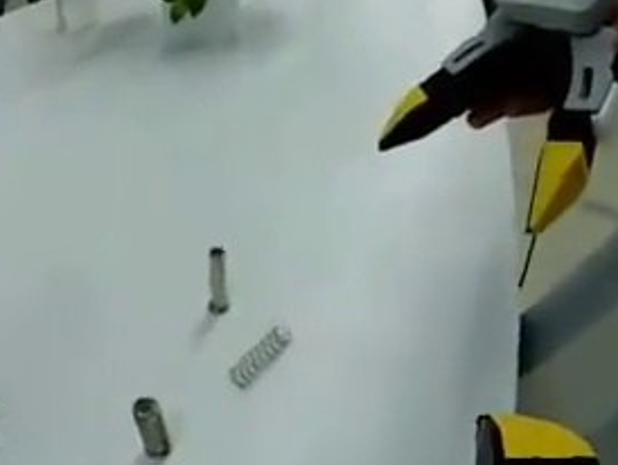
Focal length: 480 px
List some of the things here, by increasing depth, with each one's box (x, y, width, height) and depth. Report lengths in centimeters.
metal cylinder: [133, 397, 38, 63], 22.8 cm
metal spring: [230, 325, 63, 63], 31.9 cm
metal cylinder: [208, 246, 22, 68], 34.1 cm

